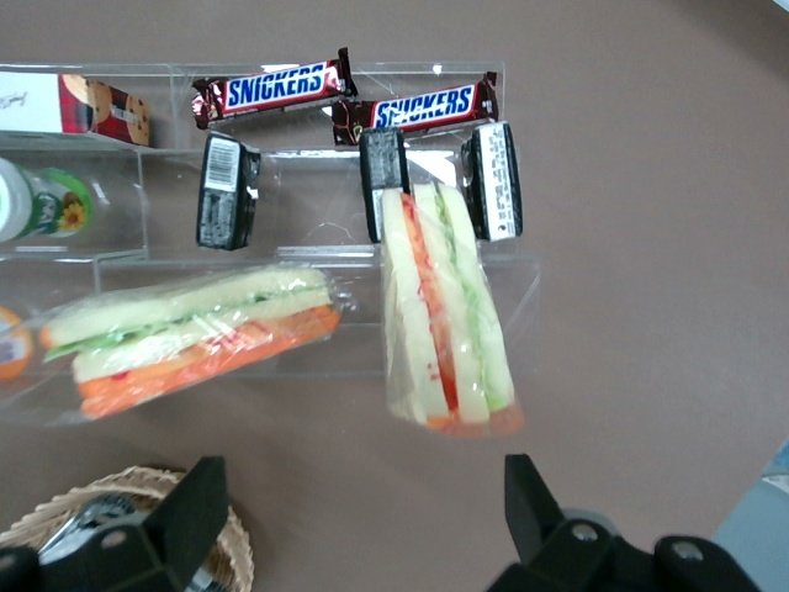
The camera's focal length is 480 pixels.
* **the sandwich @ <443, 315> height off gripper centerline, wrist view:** 3 cm up
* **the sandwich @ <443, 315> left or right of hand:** right
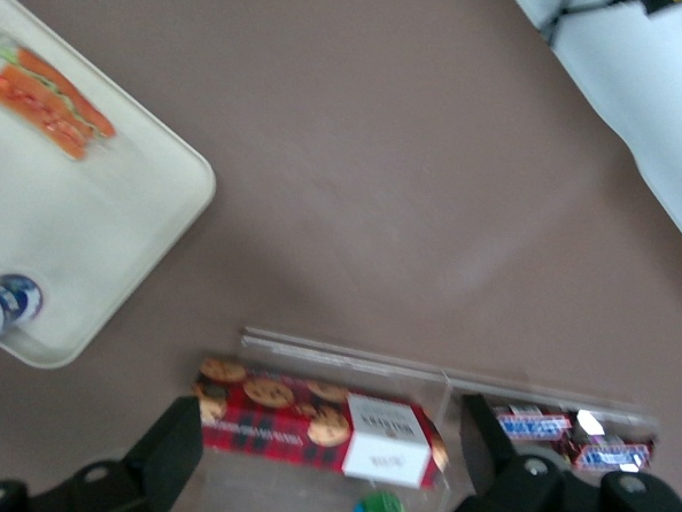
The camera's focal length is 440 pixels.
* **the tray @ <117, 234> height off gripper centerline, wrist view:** 3 cm up
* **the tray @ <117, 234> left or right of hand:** left
